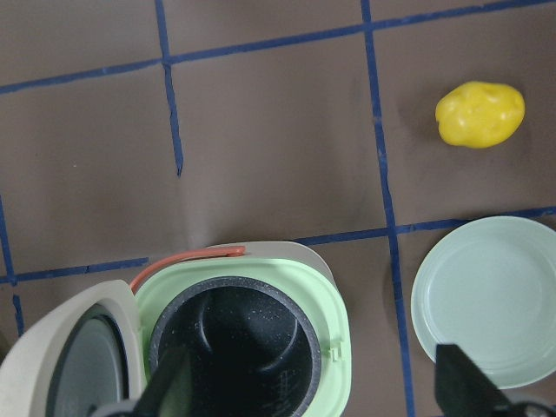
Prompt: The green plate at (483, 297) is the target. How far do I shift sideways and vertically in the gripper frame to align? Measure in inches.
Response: 8.9 in right / 3.2 in down

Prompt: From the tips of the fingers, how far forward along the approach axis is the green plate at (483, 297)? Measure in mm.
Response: 307 mm

